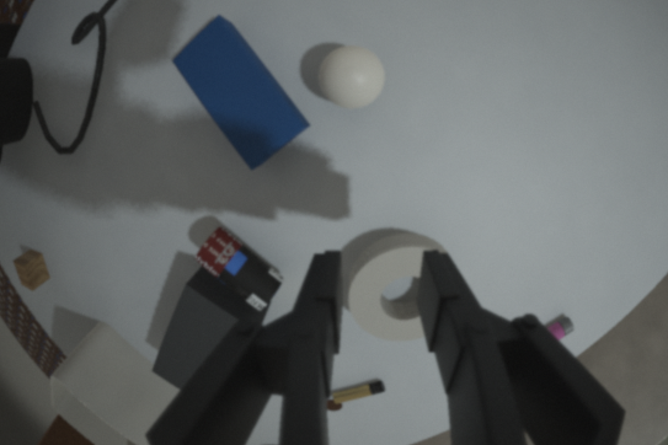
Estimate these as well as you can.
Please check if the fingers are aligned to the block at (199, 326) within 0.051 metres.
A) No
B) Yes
A

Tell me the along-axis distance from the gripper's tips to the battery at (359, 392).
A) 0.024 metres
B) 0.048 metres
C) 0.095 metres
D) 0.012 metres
B

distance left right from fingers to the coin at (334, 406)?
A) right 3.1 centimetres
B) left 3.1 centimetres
B

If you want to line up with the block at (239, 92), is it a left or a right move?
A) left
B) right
A

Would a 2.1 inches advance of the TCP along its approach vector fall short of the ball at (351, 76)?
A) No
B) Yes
A

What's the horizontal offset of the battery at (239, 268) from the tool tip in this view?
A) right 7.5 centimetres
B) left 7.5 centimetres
B

